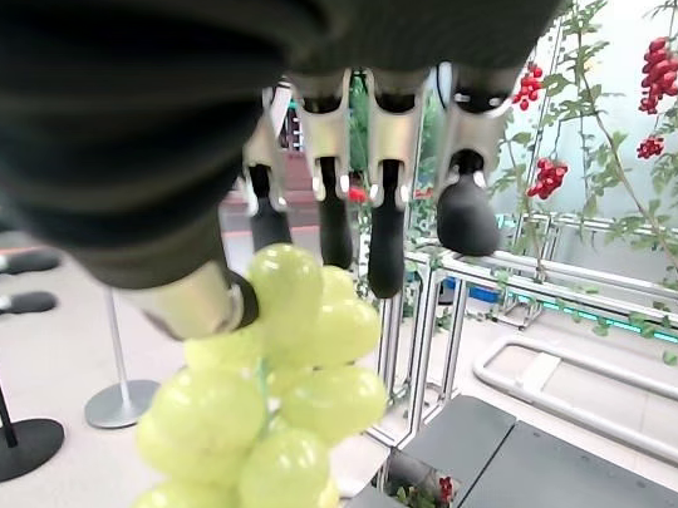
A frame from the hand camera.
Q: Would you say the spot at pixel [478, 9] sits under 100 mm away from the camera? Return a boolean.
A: true
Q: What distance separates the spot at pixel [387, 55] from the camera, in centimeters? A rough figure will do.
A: 8 cm
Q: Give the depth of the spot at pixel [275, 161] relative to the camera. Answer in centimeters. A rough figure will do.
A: 14 cm
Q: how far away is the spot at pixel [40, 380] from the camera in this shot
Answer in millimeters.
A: 1348 mm
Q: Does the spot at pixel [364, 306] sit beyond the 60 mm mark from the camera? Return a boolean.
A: true
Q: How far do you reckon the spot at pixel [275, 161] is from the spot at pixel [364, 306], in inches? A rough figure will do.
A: 2 in
